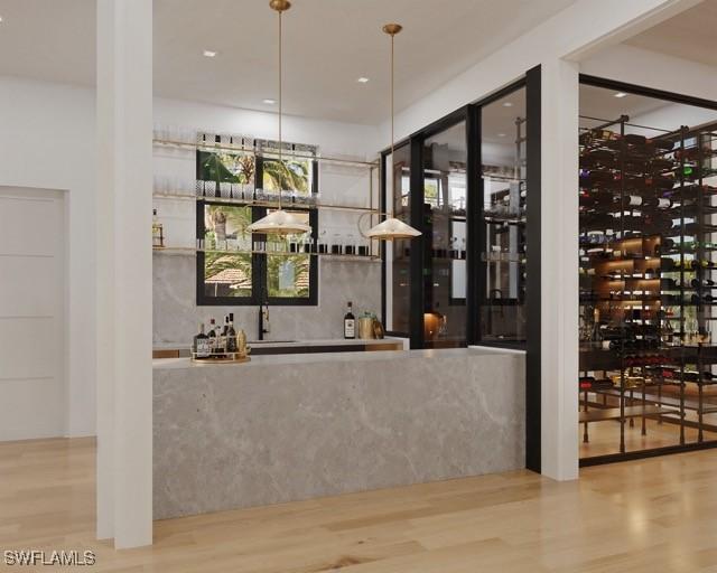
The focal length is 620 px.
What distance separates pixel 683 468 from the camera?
175 inches

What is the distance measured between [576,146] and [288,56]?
226 centimetres

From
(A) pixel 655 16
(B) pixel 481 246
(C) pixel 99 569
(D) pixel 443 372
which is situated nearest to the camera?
(C) pixel 99 569

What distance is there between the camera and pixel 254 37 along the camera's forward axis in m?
4.45

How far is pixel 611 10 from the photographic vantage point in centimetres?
371

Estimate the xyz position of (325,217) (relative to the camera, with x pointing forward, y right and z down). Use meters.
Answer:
(6.36, -0.34, -0.71)

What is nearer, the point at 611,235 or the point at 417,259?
the point at 611,235

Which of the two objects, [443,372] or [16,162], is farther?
[16,162]

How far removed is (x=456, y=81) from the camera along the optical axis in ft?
17.1

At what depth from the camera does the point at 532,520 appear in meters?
3.38

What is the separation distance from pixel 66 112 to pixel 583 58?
14.2ft

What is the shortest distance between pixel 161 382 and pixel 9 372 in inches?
111

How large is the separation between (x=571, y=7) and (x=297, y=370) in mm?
2919

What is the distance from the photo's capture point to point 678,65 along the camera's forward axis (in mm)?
4828

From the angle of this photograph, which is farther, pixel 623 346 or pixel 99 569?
pixel 623 346

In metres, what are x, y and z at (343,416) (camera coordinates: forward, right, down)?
(3.87, -0.09, 0.82)

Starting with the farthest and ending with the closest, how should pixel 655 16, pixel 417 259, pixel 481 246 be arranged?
pixel 417 259
pixel 481 246
pixel 655 16

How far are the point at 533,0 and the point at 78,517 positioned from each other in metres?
4.14

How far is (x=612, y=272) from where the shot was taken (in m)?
4.65

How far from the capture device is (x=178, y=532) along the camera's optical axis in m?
3.22

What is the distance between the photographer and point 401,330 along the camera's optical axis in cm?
624

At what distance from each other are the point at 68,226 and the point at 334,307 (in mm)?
2601

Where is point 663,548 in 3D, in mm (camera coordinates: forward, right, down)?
(2998, 1481, 1275)
